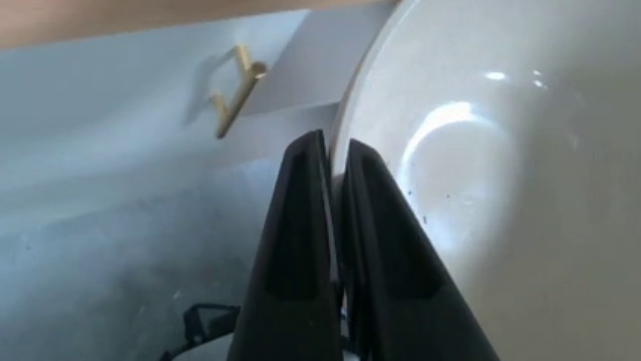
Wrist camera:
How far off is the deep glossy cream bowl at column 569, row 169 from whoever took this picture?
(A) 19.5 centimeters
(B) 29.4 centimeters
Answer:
(A) 19.5 centimeters
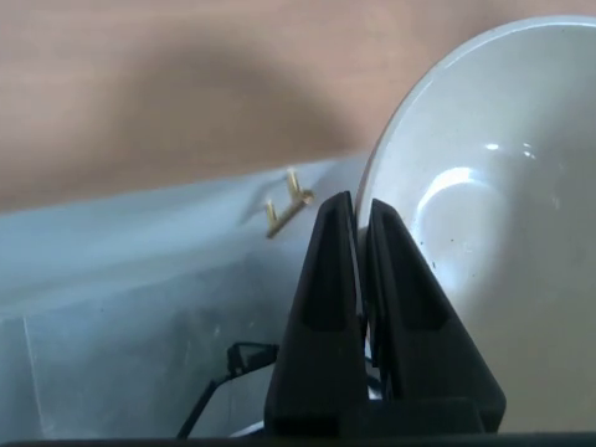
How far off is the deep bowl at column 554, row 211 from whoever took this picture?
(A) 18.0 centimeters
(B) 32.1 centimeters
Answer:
(A) 18.0 centimeters
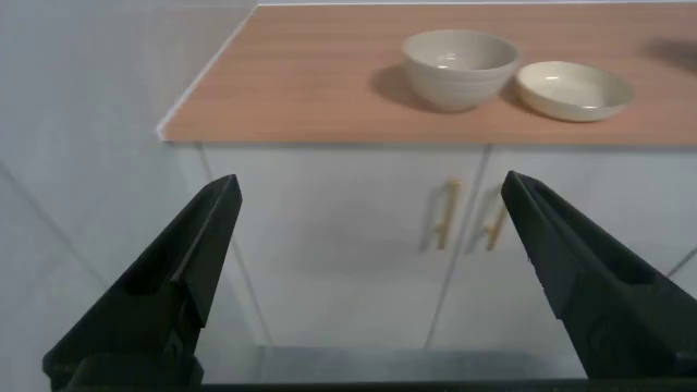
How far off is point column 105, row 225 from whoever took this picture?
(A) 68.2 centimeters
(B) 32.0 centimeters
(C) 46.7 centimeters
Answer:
(B) 32.0 centimeters
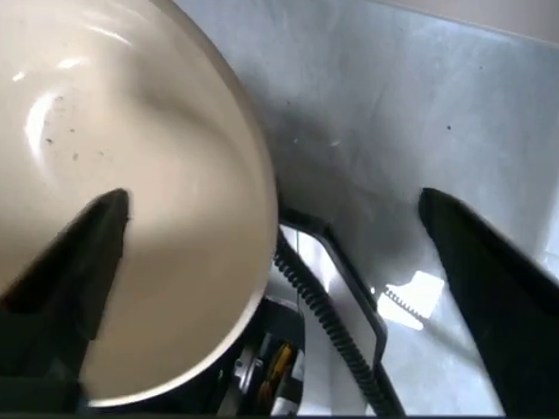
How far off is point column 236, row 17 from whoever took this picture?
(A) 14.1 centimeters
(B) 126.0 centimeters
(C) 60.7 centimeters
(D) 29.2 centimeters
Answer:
(C) 60.7 centimeters
